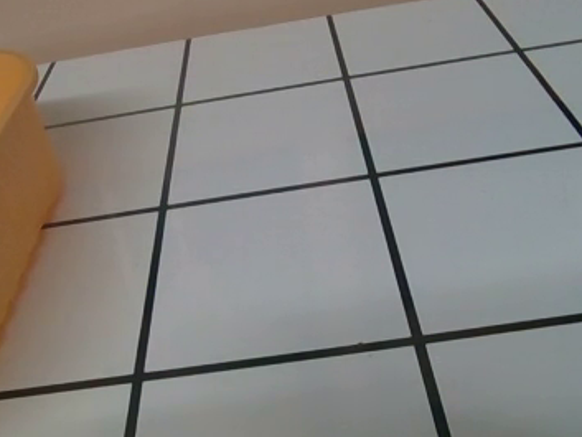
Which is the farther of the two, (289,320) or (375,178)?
(375,178)

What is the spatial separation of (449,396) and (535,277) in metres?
0.063

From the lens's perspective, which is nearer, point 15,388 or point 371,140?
point 15,388

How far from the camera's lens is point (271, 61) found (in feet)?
1.358

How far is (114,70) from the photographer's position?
0.439 m

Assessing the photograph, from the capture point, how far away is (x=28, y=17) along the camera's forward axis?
0.458 m

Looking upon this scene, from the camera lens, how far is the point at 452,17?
428mm

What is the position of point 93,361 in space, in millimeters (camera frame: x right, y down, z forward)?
(-73, 53, 238)

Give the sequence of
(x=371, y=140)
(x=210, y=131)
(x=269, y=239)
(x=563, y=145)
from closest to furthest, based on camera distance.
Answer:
(x=269, y=239)
(x=563, y=145)
(x=371, y=140)
(x=210, y=131)

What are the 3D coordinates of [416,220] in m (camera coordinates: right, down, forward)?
(0.053, 0.001, 0.276)

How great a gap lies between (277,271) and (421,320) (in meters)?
0.062

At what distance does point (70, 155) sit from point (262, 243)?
143 mm

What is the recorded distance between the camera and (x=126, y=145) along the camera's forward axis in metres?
0.359

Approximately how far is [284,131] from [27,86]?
0.424ft

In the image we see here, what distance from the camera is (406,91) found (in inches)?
14.19

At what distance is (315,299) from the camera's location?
0.812 ft

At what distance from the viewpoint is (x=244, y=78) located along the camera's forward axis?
1.314 feet

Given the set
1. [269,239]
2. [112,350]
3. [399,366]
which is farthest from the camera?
[269,239]

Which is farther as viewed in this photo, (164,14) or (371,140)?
(164,14)

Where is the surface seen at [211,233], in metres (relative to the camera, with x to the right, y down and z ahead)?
(-0.035, 0.007, 0.288)

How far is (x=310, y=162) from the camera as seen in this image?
320mm

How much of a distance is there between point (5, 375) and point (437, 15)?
1.111ft

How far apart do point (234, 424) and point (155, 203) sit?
0.442 feet
